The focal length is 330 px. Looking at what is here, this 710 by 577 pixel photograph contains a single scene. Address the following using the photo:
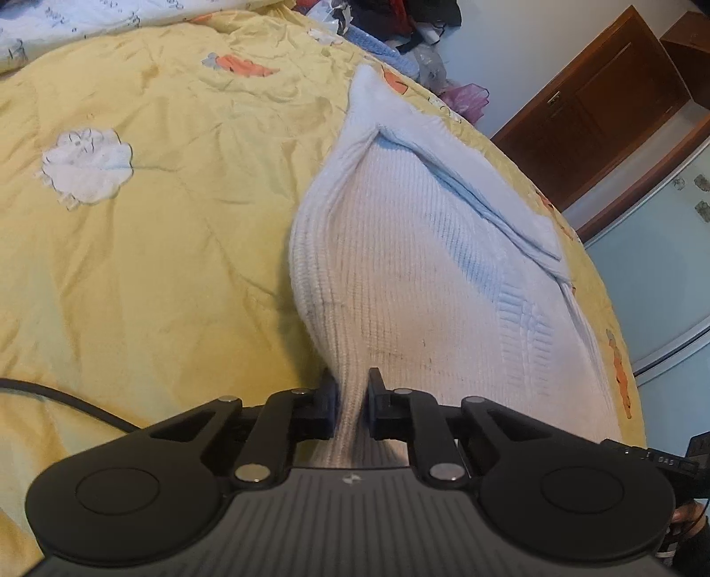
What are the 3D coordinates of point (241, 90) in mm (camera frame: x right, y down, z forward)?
(-100, -188, 251)

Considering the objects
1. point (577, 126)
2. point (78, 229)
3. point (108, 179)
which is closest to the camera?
point (78, 229)

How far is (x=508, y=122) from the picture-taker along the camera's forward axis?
203.4 centimetres

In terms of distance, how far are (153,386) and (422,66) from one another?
198.2cm

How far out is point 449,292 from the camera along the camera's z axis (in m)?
0.250

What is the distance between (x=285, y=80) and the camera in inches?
12.05

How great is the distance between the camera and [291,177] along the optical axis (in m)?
0.225

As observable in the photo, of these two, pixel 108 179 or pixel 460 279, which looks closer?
pixel 108 179

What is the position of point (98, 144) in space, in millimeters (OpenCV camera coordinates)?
(-156, -94, 146)

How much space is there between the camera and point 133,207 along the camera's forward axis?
0.482ft

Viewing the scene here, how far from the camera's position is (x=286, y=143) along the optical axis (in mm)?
243

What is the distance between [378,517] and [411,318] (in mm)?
168

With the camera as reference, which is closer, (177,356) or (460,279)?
(177,356)

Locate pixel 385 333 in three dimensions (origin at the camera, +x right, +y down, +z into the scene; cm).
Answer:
(2.1, 2.2, 18.8)

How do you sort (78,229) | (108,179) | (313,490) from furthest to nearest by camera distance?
(108,179)
(78,229)
(313,490)

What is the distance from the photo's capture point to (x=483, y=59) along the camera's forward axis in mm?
1754

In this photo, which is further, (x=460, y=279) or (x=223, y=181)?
(x=460, y=279)

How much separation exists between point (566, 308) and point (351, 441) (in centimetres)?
45.7

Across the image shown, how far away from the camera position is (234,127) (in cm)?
22.0

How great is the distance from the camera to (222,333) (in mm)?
146

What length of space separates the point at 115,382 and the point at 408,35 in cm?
206.7

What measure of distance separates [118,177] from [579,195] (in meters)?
3.052

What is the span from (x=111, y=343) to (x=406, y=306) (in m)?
0.170
